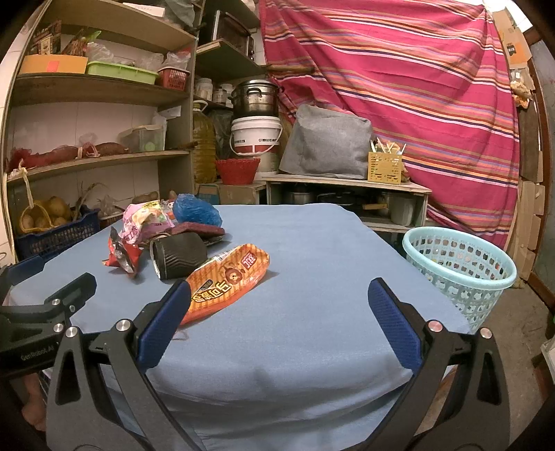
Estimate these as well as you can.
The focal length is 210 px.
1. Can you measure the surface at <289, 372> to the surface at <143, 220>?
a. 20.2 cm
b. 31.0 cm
b
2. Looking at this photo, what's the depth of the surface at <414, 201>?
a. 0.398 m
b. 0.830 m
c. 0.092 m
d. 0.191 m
b
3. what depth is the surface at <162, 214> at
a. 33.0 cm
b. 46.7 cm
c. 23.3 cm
a
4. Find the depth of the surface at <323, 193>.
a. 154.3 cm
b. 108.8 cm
b
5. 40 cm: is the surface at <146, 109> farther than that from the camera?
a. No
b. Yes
b
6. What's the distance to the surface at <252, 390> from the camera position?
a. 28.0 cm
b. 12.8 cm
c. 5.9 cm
b
